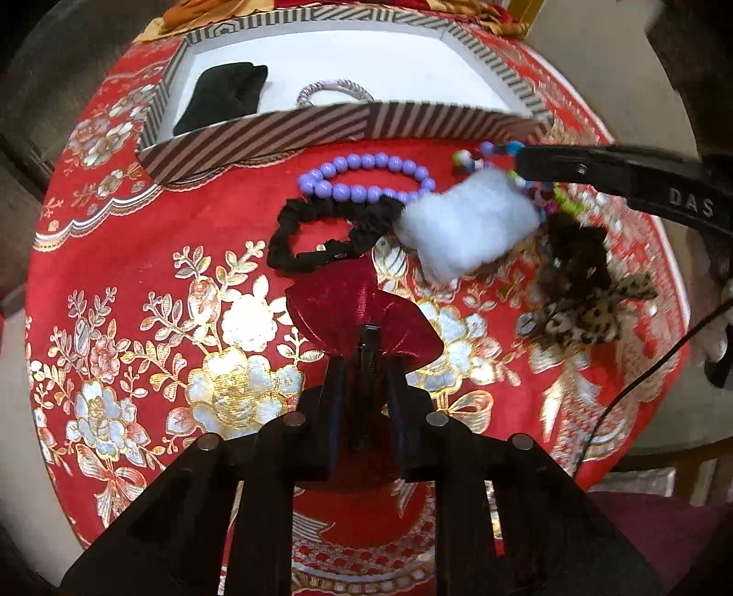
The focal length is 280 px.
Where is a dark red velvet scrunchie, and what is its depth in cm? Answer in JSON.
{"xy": [358, 312], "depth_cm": 12.7}
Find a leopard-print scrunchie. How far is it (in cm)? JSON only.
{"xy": [597, 320], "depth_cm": 12.2}
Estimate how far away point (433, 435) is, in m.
0.074
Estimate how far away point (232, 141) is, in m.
0.136
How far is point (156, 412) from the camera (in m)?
0.114
